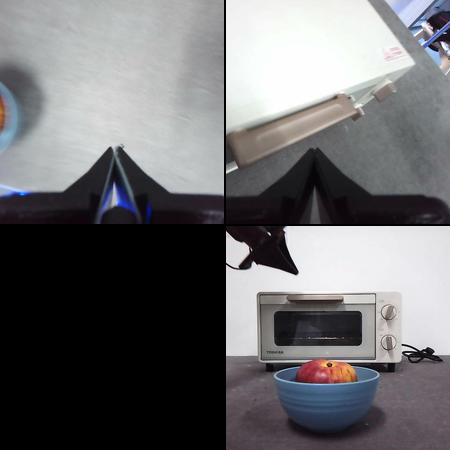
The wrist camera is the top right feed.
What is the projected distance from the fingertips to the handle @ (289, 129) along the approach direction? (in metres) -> 0.051 metres
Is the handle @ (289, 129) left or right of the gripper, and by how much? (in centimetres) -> left 2.0 centimetres
